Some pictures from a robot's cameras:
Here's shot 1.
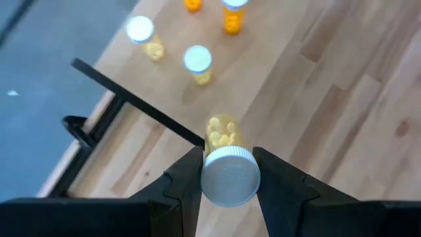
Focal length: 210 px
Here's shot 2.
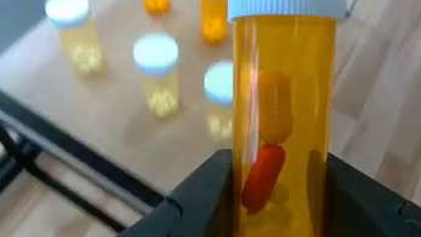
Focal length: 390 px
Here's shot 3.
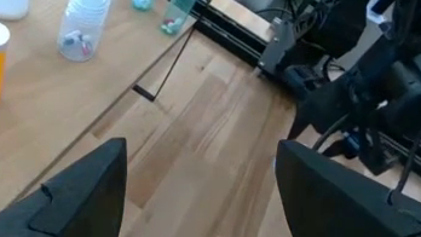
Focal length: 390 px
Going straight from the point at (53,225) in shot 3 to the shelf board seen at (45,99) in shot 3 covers 256 mm.
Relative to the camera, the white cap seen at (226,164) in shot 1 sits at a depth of 86 mm.
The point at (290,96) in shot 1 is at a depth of 404 mm.
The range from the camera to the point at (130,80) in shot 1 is 267 mm.
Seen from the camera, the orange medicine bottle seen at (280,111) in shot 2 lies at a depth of 84 mm.
